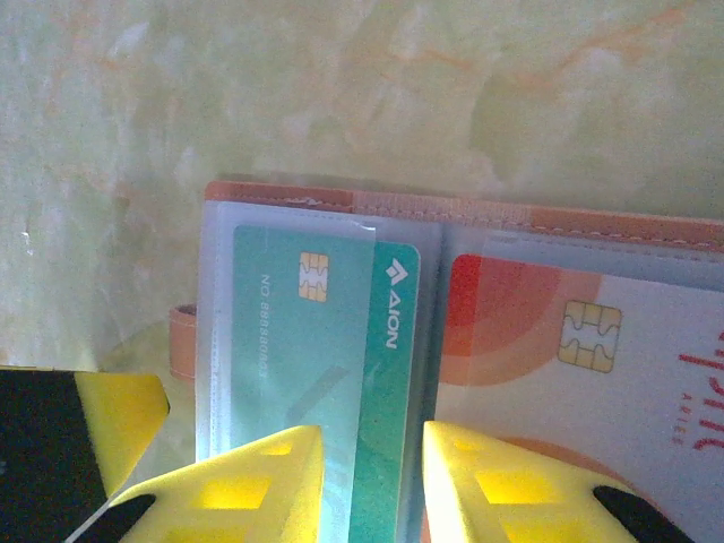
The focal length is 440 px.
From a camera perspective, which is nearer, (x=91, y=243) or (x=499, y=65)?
(x=499, y=65)

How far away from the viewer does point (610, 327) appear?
72 mm

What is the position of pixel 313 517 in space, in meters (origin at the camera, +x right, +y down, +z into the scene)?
(-0.010, 0.046, 0.082)

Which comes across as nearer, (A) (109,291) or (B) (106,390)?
(B) (106,390)

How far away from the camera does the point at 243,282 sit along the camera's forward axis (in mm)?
130

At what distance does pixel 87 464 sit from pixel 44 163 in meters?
0.180

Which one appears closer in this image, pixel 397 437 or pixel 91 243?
pixel 397 437

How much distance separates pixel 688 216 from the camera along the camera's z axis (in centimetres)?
7.2

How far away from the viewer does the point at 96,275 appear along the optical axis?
201 millimetres

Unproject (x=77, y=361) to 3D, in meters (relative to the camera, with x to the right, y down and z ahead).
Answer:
(-0.147, 0.046, 0.223)

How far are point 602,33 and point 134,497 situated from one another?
10.7 cm

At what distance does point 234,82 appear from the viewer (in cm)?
13.4

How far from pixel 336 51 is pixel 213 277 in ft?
0.250

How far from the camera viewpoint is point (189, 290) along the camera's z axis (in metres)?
0.158

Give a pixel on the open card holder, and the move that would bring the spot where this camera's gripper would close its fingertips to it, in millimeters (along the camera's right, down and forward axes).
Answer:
(475, 214), offset (22, -49, 0)

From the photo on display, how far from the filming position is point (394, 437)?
0.104 m

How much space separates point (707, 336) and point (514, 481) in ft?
0.119

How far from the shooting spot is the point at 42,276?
9.48 inches
